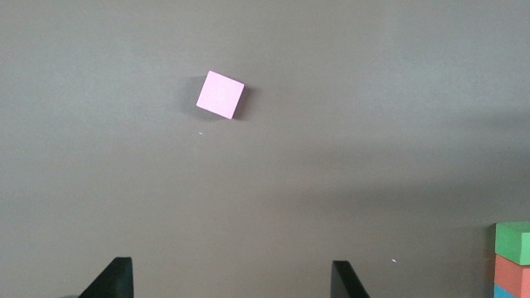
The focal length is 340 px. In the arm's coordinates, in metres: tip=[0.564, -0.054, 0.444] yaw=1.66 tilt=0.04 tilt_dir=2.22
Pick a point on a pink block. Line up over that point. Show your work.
Pink block: at (220, 93)
Going straight down, the gripper lands at: (240, 167)
Offset right in the image ≈ -0.028 m
Offset up in the image ≈ 0.128 m
Image right, in the arm's axes = (cos(yaw), sin(yaw)) = (cos(1.66), sin(1.66)) = (-0.089, 0.996)
Image up, in the arm's axes = (-sin(yaw), cos(yaw)) = (-0.996, -0.089)
Move = offset right * image right + offset up * image up = -0.028 * (-0.089, 0.996) + 0.128 * (-0.996, -0.089) = (-0.125, -0.039) m
Target = tip + move = (0.564, -0.054) + (-0.125, -0.039) = (0.439, -0.093) m
Length of the move = sqrt((-0.125)^2 + (-0.039)^2) = 0.131 m
Already lined up (within 0.02 m)? 0.131 >= 0.02, so no
